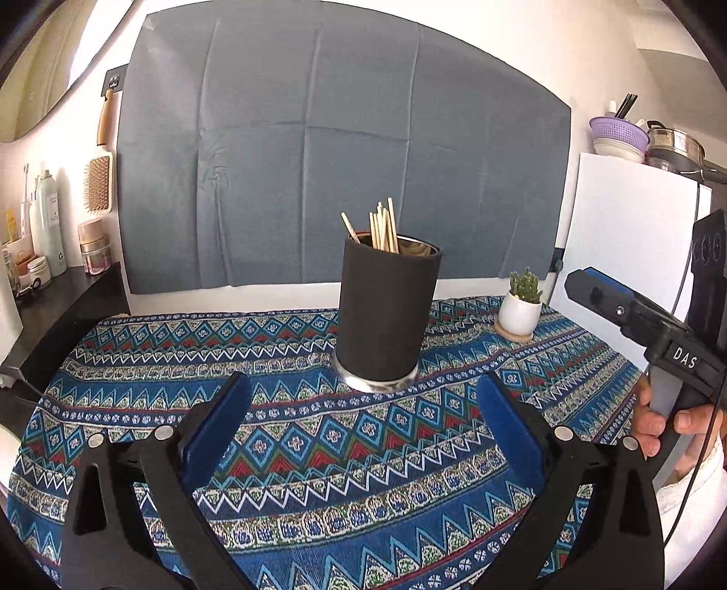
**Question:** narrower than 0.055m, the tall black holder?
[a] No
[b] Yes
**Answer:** [a] No

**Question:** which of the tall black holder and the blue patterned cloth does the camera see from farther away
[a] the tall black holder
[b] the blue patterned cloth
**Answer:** [a] the tall black holder

